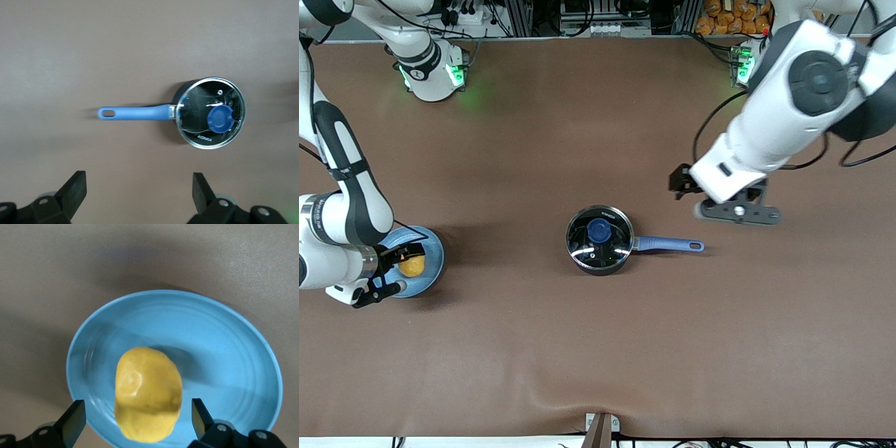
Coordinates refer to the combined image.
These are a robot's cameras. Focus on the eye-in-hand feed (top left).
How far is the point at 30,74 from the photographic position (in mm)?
442

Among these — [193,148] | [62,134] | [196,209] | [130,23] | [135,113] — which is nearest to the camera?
[135,113]

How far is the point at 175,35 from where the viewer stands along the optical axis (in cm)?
46.4

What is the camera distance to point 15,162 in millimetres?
479

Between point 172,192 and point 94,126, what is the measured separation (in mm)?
307

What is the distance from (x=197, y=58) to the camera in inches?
18.95

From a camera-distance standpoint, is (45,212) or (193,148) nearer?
(45,212)

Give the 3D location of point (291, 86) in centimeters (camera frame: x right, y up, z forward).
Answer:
(41.3, 8.0, 52.8)

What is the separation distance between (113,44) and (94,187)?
39.6 centimetres

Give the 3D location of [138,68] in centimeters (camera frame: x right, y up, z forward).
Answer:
(-3.2, 11.8, 46.9)

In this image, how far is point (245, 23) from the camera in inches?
18.82

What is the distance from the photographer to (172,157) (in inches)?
20.75

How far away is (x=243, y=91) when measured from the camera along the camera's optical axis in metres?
0.514

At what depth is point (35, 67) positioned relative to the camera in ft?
1.445

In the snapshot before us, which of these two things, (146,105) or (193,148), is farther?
(193,148)

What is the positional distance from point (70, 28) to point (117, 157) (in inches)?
13.78

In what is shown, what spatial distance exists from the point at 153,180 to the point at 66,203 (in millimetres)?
443

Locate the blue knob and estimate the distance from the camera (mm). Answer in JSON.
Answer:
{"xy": [219, 117], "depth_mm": 382}
